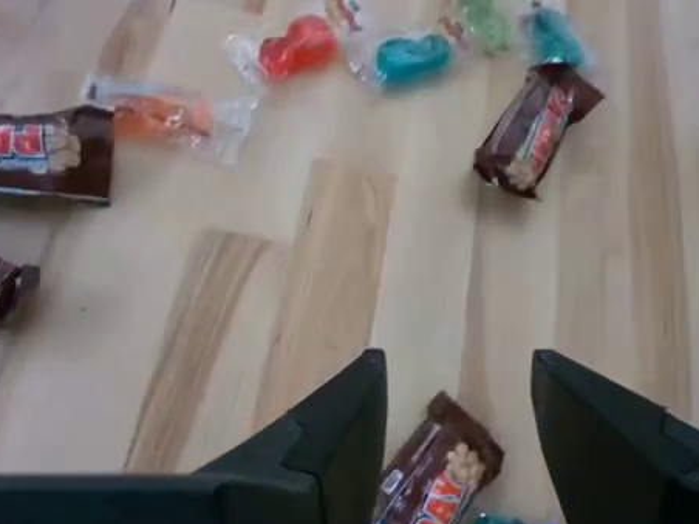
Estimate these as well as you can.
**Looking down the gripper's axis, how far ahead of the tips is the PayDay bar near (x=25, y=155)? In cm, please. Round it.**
I'd say 11 cm.

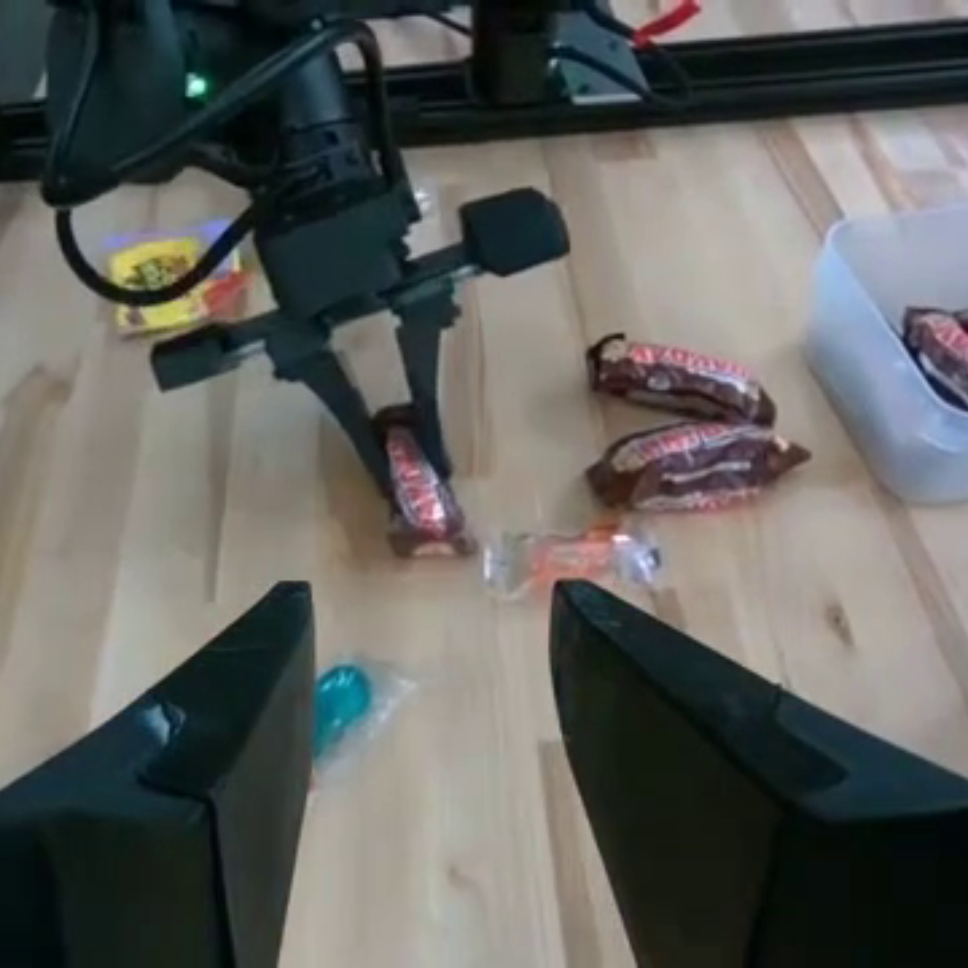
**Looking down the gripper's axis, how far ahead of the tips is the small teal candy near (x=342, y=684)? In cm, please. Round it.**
I'd say 20 cm.

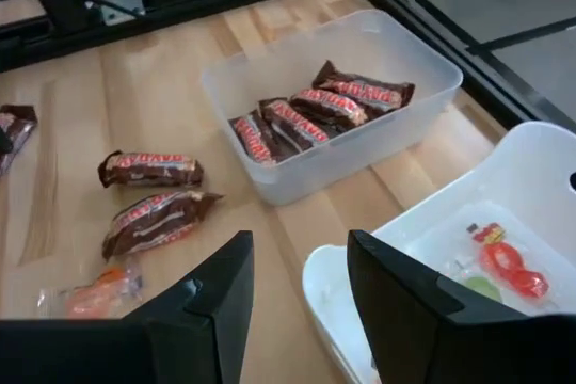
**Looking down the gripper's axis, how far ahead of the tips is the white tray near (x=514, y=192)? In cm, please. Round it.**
I'd say 14 cm.

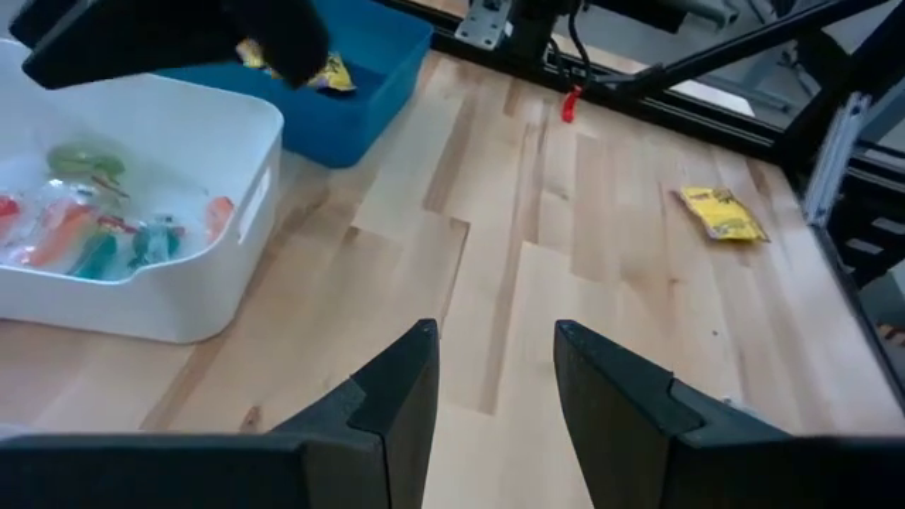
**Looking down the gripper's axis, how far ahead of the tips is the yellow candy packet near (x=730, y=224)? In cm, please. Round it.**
I'd say 34 cm.

